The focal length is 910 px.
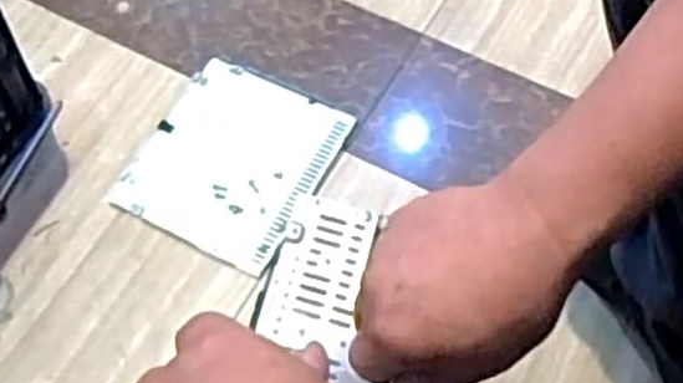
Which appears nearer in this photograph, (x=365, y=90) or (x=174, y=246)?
(x=174, y=246)

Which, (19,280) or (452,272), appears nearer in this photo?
(452,272)

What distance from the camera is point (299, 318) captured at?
1.769ft

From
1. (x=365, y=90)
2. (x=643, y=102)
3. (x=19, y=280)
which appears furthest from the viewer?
(x=365, y=90)

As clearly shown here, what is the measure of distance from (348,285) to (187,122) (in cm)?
34.7

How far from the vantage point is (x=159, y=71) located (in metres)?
0.870

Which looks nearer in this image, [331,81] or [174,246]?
[174,246]

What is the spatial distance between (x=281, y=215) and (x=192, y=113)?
5.51 inches

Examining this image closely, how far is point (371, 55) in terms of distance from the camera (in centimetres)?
87.5

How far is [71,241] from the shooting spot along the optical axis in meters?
0.785

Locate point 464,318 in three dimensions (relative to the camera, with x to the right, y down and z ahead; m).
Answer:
(0.052, 0.054, 0.388)

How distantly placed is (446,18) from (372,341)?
22.12 inches

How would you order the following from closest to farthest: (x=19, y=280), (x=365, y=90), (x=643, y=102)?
(x=643, y=102), (x=19, y=280), (x=365, y=90)

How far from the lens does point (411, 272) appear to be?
0.396 meters

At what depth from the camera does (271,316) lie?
1.758 feet

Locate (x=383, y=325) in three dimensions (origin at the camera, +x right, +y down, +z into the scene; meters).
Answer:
(0.018, 0.058, 0.394)

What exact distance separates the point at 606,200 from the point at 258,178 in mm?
475

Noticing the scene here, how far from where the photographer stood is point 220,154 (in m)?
0.821

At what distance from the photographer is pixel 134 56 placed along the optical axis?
87.7 centimetres

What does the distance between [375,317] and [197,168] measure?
17.61 inches

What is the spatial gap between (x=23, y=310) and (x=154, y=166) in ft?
0.554

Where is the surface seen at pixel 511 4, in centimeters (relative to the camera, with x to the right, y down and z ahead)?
(16.7, -18.4, 90.5)

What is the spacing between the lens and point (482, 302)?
387 millimetres
